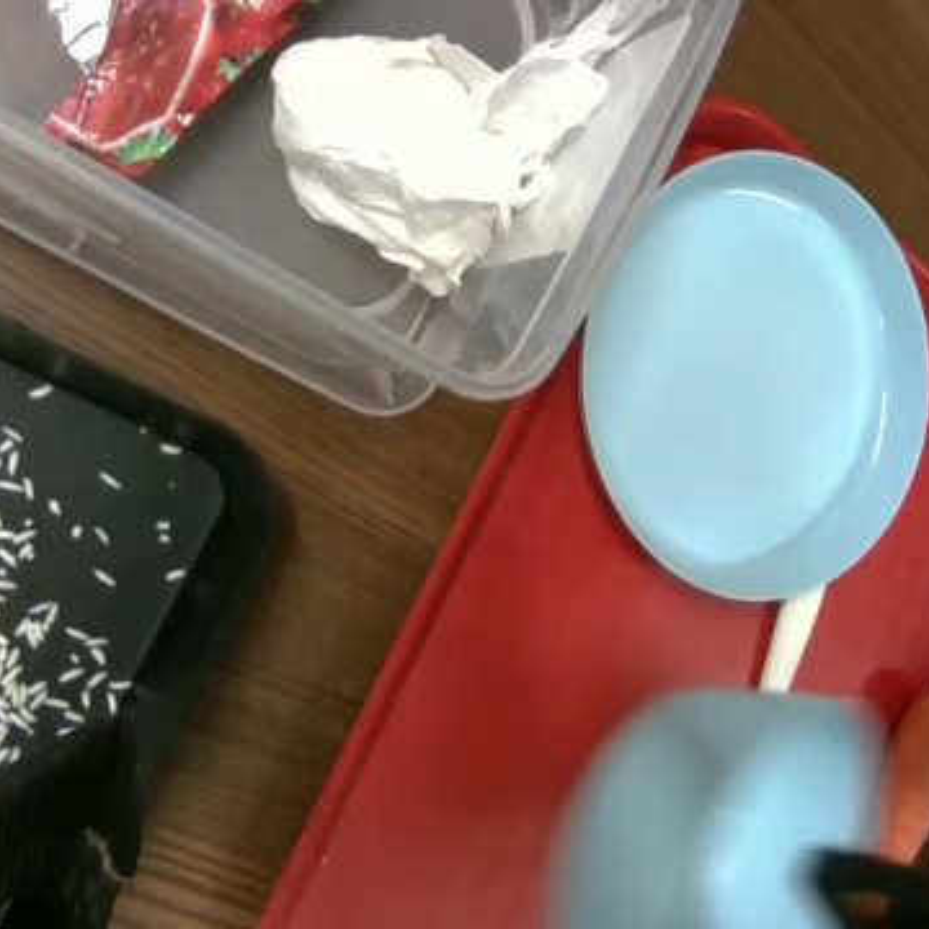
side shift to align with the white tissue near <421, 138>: left 0.037 m
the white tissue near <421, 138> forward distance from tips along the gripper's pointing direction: 0.186 m
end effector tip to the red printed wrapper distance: 0.243 m
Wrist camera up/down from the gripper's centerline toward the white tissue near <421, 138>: up
